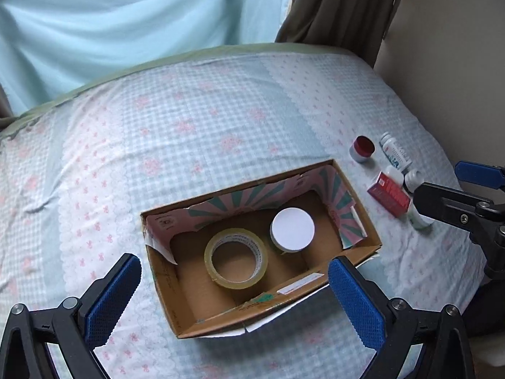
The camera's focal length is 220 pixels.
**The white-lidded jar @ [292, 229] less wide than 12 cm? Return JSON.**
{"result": true}

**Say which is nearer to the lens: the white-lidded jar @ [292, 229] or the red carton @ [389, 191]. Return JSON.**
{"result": "white-lidded jar"}

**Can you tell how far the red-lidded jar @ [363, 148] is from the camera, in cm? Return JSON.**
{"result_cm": 44.1}

